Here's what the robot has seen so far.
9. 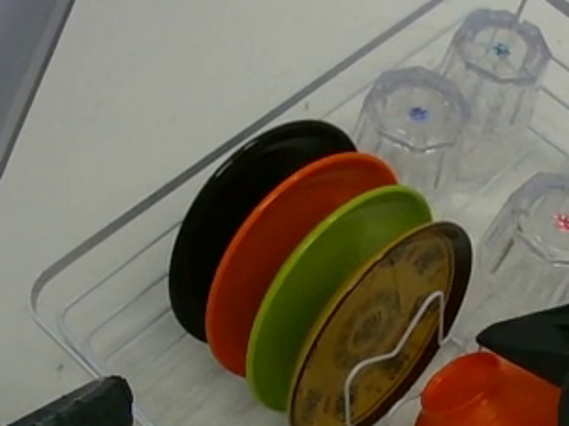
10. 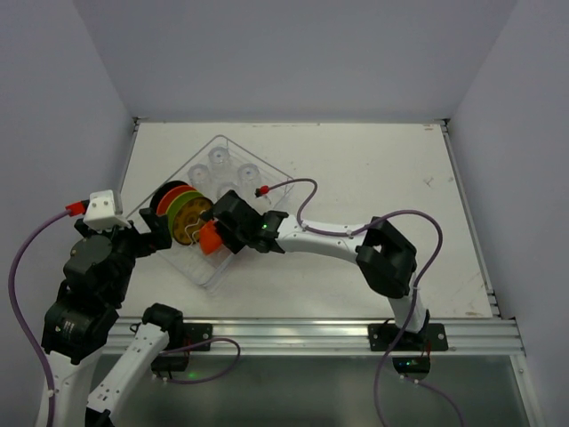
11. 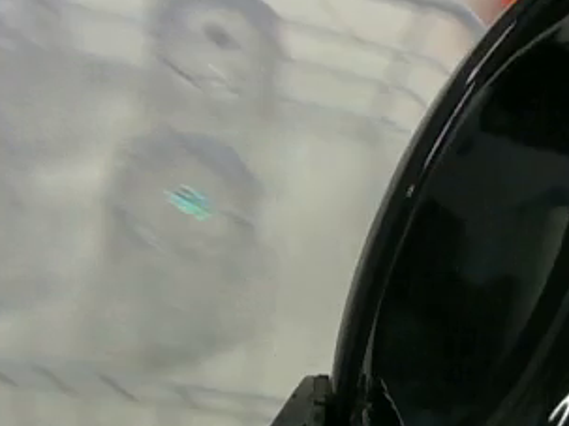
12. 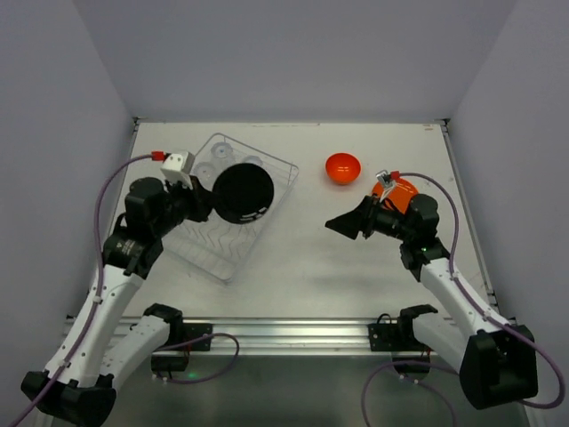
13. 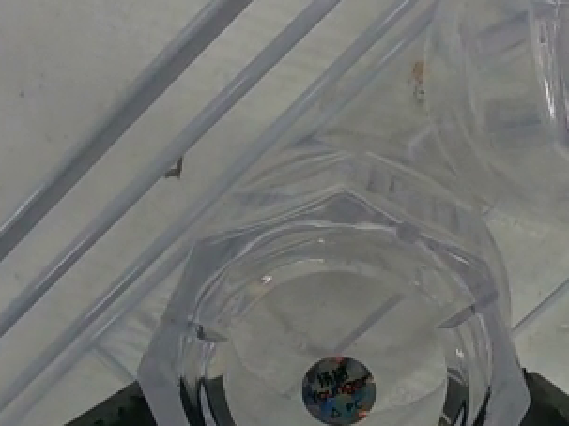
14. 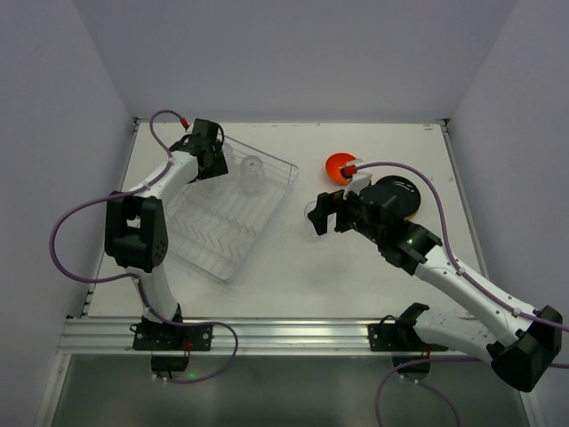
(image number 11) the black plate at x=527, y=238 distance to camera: 18.9 centimeters
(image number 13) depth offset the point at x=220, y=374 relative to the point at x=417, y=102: -9.6 centimeters
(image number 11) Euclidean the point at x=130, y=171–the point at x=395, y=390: 30.4 centimeters
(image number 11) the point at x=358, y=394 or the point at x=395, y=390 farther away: the point at x=395, y=390
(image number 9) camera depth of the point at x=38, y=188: 55.1 centimeters
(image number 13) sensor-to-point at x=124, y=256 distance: 24.1 centimeters
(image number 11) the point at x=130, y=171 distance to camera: 44.4 centimeters
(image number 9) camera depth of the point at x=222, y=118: 58.9 centimeters
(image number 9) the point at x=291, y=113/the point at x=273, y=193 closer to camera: the point at x=273, y=193
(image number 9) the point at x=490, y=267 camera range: 44.4 centimeters
